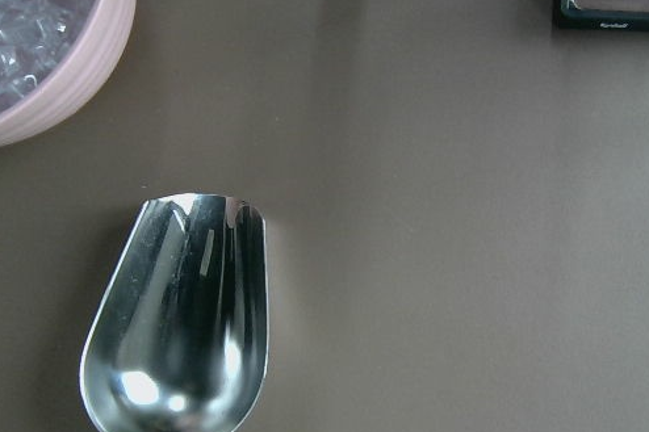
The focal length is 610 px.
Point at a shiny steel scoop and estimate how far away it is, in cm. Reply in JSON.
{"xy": [181, 339], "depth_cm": 34.3}
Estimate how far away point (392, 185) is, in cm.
37.0
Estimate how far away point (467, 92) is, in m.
0.372
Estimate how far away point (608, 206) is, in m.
0.370
